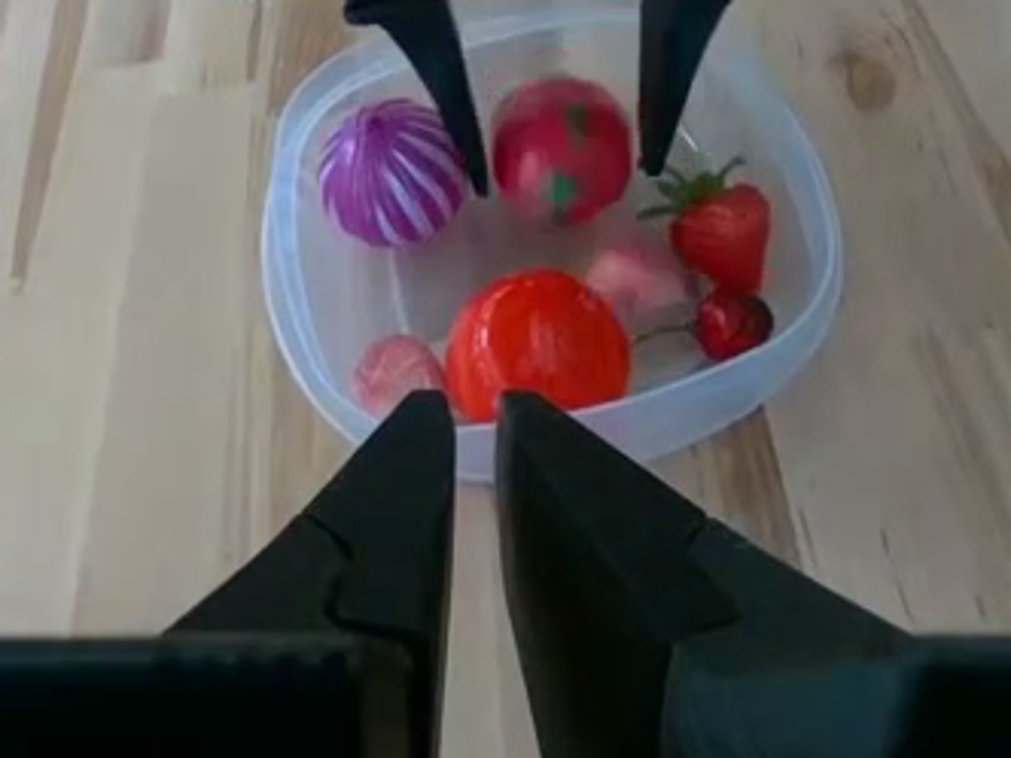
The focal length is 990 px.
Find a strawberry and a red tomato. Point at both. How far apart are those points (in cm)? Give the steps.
Strawberry: at (720, 214), depth ≈ 31.5 cm
Red tomato: at (537, 339), depth ≈ 29.3 cm
Gap in the image plane ≈ 7.2 cm
Depth gap = 31.5 - 29.3 = 2.2 cm
Distance = sqrt(gap in the image plane^2 + depth gap^2) = sqrt(7.2^2 + 2.2^2) = 7.5 cm
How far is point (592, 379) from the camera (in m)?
0.288
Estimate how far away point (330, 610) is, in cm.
6.1
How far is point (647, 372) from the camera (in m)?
0.321
